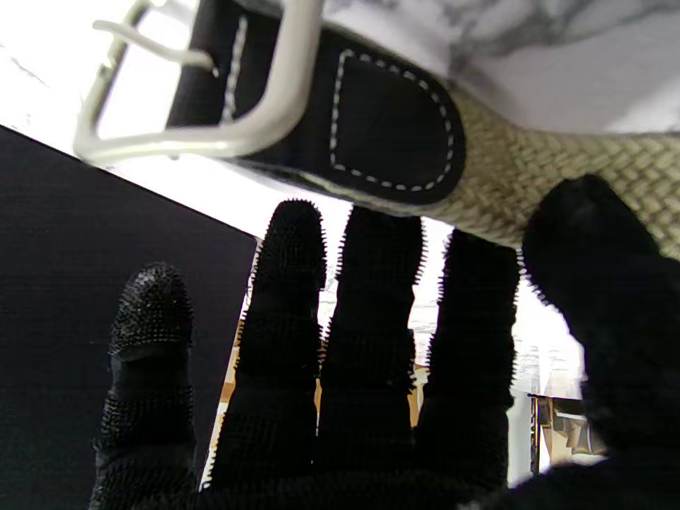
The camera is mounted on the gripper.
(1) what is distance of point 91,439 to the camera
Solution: approximately 147 millimeters
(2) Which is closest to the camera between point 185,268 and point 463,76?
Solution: point 463,76
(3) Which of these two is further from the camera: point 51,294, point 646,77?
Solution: point 51,294
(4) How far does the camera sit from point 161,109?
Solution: approximately 117 millimeters
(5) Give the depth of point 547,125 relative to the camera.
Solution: approximately 99 millimeters
